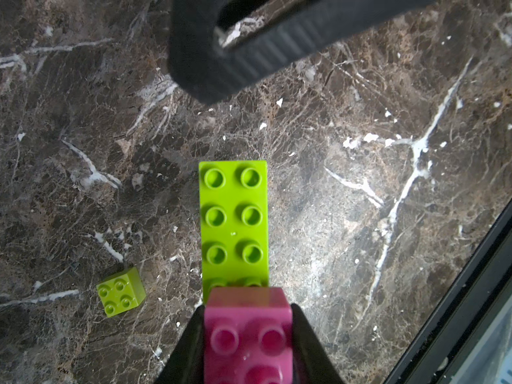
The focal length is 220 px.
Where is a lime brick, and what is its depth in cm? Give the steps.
Pixel: (121, 291)
Opposite edges: (114, 274), (128, 309)
Size in the image = √((128 - 114)² + (309 - 274)²) = 38 px
Actual size ≈ 3.4 cm
Distance from the camera = focal length · actual size / size in the image = 220 · 3.4 / 38 = 19.7 cm
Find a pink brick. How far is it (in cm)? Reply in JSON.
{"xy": [247, 313], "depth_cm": 7.3}
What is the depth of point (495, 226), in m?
0.234
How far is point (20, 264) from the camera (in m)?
0.224
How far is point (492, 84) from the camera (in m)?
0.229
